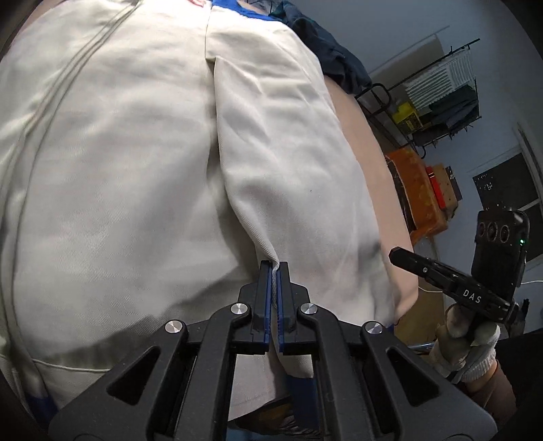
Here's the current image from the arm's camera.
In camera coordinates, the sleeve at (288, 163) has a depth of 0.171m.
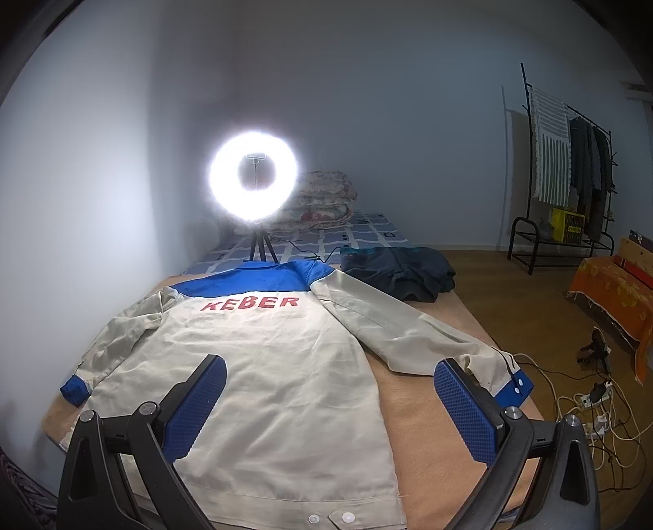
In camera coordinates, the bed at (427, 427) has a depth of 0.312m.
